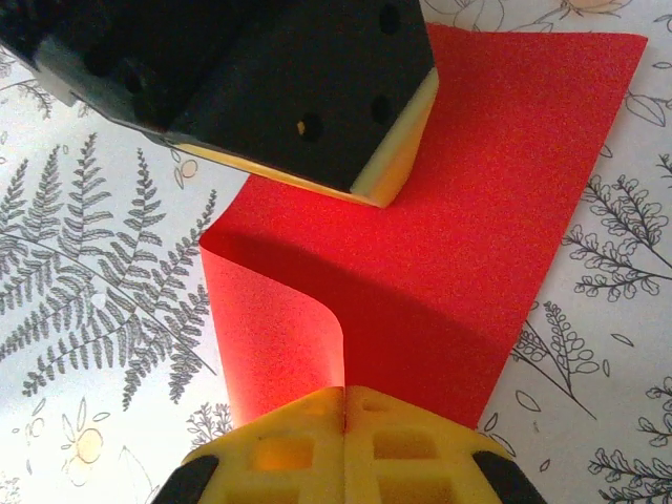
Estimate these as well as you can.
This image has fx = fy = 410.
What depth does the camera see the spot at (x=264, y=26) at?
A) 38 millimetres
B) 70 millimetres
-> B
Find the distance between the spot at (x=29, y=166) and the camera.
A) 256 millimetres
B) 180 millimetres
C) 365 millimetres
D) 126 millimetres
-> B
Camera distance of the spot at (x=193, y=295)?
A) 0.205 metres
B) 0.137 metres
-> B
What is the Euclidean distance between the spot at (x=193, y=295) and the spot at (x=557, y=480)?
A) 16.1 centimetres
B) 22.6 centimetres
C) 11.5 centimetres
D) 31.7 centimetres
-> C
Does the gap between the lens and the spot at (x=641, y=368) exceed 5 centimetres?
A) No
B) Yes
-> B
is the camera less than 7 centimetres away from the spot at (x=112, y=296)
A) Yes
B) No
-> B
